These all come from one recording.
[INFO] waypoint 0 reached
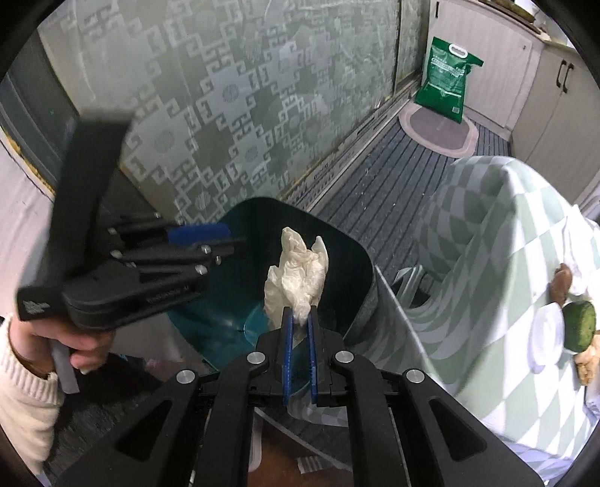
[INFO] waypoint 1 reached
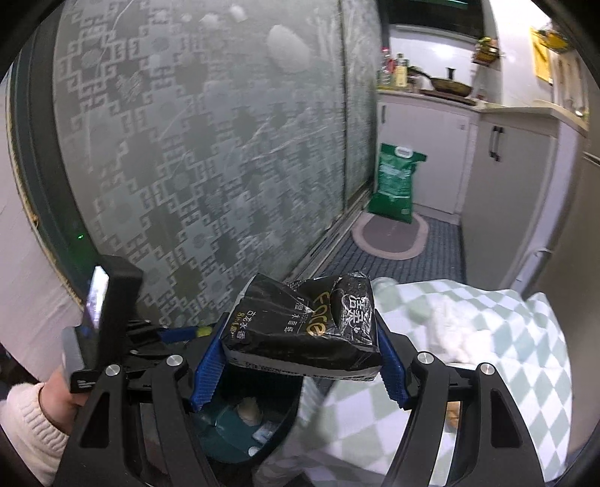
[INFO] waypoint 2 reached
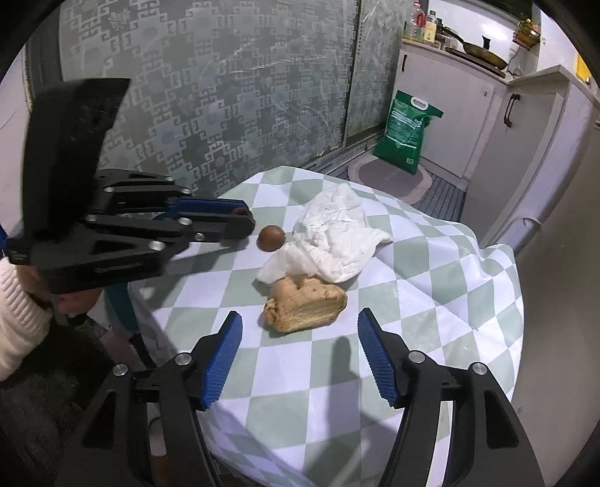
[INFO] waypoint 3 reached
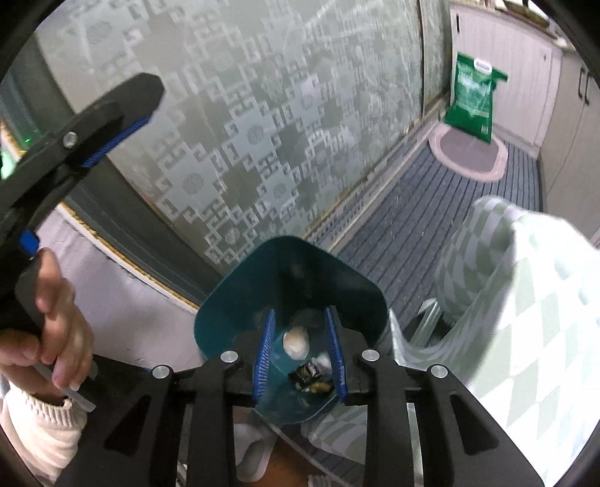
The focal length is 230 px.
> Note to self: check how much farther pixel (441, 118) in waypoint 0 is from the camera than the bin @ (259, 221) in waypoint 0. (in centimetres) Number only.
47
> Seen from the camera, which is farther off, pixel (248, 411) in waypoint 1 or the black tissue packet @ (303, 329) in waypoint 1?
pixel (248, 411) in waypoint 1
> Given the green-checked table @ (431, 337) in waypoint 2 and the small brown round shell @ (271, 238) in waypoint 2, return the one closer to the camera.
green-checked table
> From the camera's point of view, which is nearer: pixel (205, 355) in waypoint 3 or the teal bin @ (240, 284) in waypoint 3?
pixel (205, 355) in waypoint 3
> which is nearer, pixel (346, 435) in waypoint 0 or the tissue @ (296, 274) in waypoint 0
tissue @ (296, 274) in waypoint 0
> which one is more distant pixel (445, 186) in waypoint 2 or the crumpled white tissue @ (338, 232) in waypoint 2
pixel (445, 186) in waypoint 2
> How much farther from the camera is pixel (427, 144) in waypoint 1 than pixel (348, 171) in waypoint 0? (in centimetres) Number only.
35
